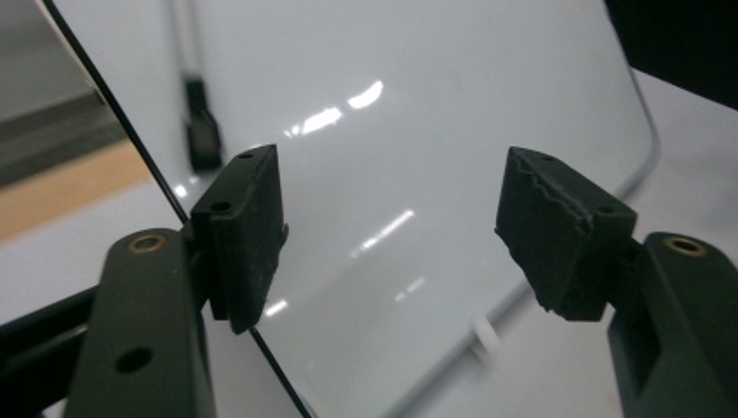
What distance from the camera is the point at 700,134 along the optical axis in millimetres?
436

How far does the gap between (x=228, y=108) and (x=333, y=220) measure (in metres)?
0.08

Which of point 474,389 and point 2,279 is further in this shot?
point 2,279

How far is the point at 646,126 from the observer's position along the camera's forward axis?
0.36 m

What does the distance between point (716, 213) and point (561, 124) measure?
20.2cm

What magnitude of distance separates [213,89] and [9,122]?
5.119 ft

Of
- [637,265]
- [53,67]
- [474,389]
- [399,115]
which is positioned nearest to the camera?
[637,265]

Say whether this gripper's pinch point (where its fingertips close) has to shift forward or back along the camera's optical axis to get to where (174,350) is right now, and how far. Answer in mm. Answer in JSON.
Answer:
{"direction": "back", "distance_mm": 53}

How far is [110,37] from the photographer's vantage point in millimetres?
161

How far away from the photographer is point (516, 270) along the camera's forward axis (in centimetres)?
26.6

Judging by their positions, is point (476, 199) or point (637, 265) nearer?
point (637, 265)

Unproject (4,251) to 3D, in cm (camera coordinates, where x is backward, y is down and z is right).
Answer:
(-30.6, 3.4, -29.7)

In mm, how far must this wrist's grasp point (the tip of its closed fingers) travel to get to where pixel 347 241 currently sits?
104

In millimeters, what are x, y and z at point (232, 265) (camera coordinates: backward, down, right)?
(-80, 12, -29)

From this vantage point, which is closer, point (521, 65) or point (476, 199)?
point (476, 199)

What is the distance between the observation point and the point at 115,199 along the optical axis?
1.137 ft

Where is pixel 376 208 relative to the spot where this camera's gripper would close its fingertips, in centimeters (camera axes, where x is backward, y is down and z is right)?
(-11.0, 0.4, 0.0)

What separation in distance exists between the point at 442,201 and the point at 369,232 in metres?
0.06

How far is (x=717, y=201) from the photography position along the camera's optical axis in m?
0.37

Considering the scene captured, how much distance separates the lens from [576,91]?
311mm

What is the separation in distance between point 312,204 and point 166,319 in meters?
0.14

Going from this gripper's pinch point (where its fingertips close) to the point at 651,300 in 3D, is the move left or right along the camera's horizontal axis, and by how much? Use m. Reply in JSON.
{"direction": "right", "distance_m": 0.046}

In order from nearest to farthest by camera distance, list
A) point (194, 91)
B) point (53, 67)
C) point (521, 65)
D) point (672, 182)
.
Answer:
point (194, 91) < point (521, 65) < point (672, 182) < point (53, 67)

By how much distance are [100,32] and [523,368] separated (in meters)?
0.31

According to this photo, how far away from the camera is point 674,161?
1.325 ft

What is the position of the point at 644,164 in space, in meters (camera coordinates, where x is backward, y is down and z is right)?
(-0.352, -0.042, 0.259)

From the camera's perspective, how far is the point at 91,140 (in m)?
1.28
